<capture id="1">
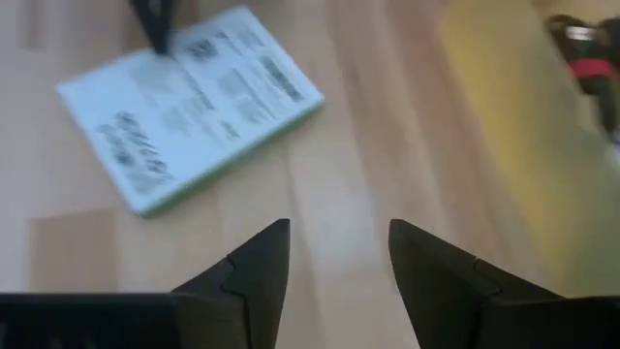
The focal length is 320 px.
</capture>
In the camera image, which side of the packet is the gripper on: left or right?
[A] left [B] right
[B]
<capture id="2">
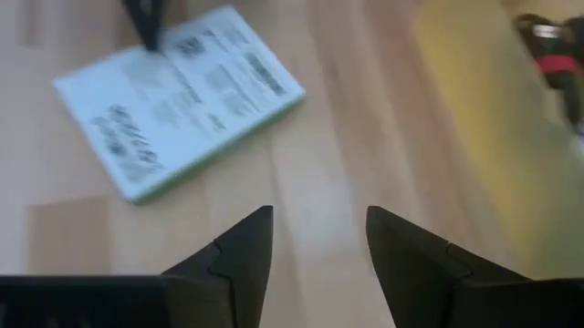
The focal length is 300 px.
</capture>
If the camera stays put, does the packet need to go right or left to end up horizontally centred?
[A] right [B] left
[A]
